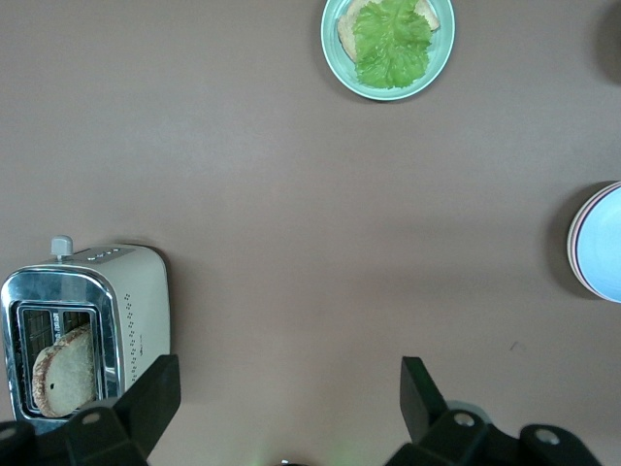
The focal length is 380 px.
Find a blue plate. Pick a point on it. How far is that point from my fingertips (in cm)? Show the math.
Where the fingertips would meet: at (289, 379), depth ≈ 16.4 cm
Blue plate: at (606, 244), depth ≈ 59.9 cm
Forward = object depth − fingertip depth = 59.9 − 16.4 = 43.5 cm
Right of the fingertips ≈ 48.2 cm
Down from the fingertips ≈ -5.1 cm
Distance = √(forward² + right² + down²) = √(43.5² + 48.2² + (-5.1)²) = 65.1 cm
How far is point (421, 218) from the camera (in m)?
0.621
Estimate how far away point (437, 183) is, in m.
0.612
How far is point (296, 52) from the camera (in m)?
0.586
